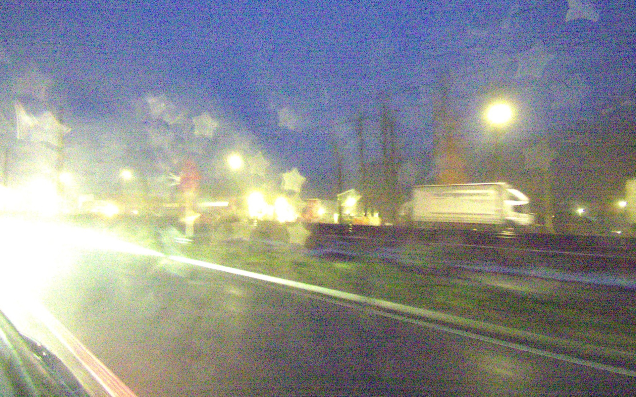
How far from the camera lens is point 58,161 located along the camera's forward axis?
112 feet

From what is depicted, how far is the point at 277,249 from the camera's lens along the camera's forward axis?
10.3 meters

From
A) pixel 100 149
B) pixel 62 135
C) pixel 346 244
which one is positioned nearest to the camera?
pixel 346 244

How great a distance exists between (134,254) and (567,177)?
121 ft

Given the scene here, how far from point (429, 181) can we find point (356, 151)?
115 feet

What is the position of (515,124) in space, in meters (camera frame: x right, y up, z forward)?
(29.54, 10.36, 48.31)

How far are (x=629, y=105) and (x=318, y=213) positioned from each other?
92.5 ft

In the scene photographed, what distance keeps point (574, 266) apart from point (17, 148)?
861 centimetres

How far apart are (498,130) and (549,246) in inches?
1830

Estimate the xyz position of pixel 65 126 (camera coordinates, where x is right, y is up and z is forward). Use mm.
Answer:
(-25895, 7161, 34530)

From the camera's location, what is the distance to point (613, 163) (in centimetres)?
3170

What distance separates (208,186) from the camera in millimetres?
11171

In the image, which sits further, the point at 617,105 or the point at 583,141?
the point at 583,141

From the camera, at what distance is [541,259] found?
7.04 m

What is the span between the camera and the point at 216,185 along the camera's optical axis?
11224 millimetres

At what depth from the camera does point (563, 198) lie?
103ft

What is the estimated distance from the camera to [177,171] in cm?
1079

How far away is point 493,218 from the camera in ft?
84.4

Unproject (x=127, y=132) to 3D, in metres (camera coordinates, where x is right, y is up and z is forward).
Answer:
(-1.56, 0.53, 2.79)

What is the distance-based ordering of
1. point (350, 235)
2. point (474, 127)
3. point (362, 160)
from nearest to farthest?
point (474, 127)
point (350, 235)
point (362, 160)

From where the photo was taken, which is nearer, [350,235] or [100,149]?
[350,235]

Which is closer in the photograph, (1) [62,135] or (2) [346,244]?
(2) [346,244]

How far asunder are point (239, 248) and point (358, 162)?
179ft
